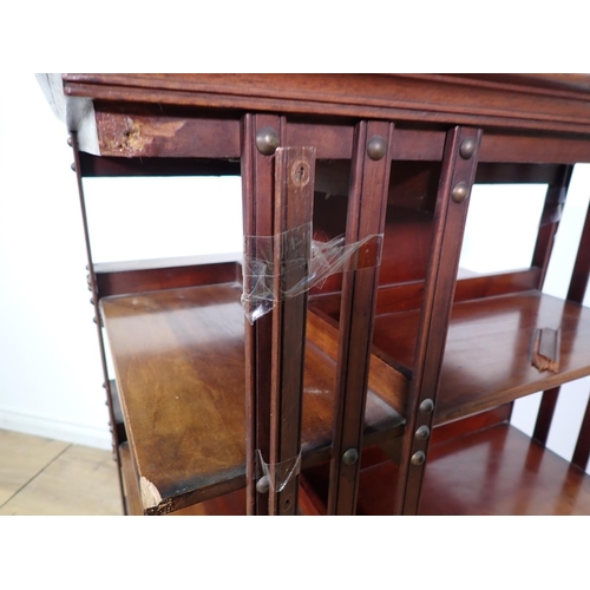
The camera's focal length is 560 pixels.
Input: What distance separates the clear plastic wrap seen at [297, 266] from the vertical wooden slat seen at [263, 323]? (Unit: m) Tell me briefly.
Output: Best guess: 0.052 meters.
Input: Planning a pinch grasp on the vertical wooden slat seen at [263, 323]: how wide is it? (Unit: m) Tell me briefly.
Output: My estimate is 0.029 meters.
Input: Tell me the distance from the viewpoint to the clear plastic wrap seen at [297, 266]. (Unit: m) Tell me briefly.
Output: About 0.412 meters.
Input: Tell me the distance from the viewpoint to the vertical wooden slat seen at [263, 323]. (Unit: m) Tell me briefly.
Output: Roughly 0.425 meters.
